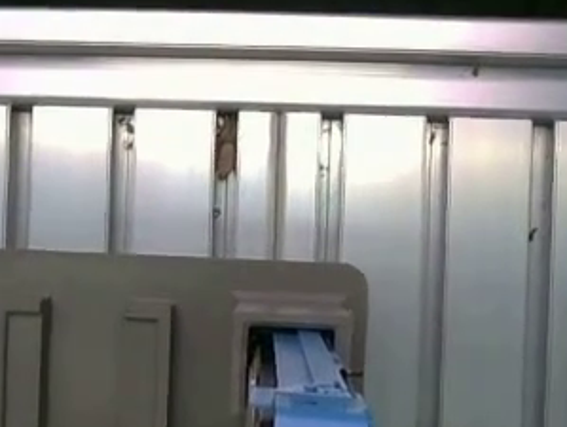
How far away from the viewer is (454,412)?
0.287 meters

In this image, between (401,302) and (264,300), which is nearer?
(264,300)

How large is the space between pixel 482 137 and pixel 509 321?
70 mm

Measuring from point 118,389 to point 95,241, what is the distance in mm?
56

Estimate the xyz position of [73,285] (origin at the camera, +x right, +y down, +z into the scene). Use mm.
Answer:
(-78, 27, 277)

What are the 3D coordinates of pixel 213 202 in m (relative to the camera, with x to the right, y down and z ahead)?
(-0.027, -0.004, 0.288)

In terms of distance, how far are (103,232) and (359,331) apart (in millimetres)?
104

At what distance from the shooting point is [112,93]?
28.7 centimetres

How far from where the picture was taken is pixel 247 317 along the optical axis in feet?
0.803

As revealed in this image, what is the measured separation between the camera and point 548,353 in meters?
0.286

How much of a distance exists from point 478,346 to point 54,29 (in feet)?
0.663

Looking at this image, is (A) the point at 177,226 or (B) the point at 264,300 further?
(A) the point at 177,226

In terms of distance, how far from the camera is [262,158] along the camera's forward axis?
0.945ft

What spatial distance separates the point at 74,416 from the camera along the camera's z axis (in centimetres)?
27.6

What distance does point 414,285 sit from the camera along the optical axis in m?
0.287

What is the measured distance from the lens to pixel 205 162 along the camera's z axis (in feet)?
0.944

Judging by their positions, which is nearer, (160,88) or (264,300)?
(264,300)

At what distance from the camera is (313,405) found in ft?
0.474

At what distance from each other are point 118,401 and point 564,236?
0.584 feet

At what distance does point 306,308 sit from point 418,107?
0.090 m

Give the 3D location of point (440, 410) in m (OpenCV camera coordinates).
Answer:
(0.059, 0.075, 0.287)
